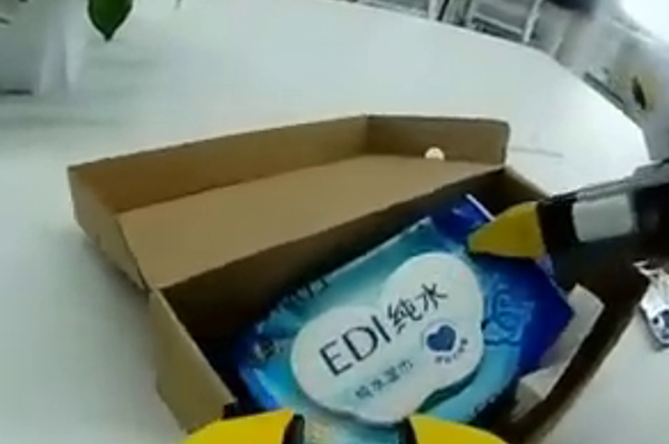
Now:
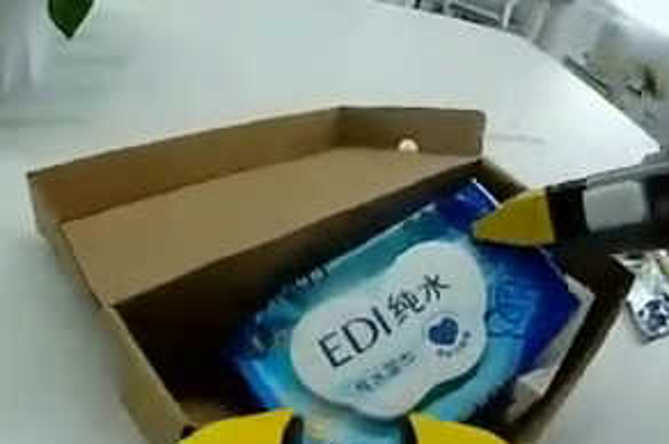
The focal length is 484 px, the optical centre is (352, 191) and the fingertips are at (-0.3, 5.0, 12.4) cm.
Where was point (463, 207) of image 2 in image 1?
[459, 220]
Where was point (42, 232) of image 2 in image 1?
[82, 224]
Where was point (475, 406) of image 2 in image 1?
[475, 410]
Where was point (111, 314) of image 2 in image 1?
[158, 299]
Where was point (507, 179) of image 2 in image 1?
[531, 188]
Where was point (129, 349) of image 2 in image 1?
[173, 333]
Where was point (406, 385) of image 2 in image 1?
[405, 391]
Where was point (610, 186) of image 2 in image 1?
[601, 199]
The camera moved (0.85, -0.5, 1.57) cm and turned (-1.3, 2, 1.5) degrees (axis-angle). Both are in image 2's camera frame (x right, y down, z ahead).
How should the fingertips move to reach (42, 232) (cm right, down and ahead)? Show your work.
Same point in image 1: (82, 224)
Lens distortion: too large to triangulate
Depth by eye ≈ 27.5 cm
Right of the camera ≈ -20.8 cm
Down from the camera ≈ 2.7 cm
From the fingertips = (right, down, depth) − fingertips = (-20.8, 2.7, 27.5) − (-0.3, 5.0, 12.4) = (-20.5, -2.3, 15.1) cm
If I closed now, would that point be between the fingertips? no
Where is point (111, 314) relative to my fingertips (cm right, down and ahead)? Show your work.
Same point in image 1: (158, 299)
Lens distortion: too large to triangulate
Depth by eye ≈ 17.2 cm
Right of the camera ≈ -9.7 cm
Down from the camera ≈ 4.9 cm
From the fingertips = (right, down, depth) − fingertips = (-9.7, 4.9, 17.2) − (-0.3, 5.0, 12.4) = (-9.4, -0.1, 4.8) cm
If I closed now, would that point be between the fingertips? no
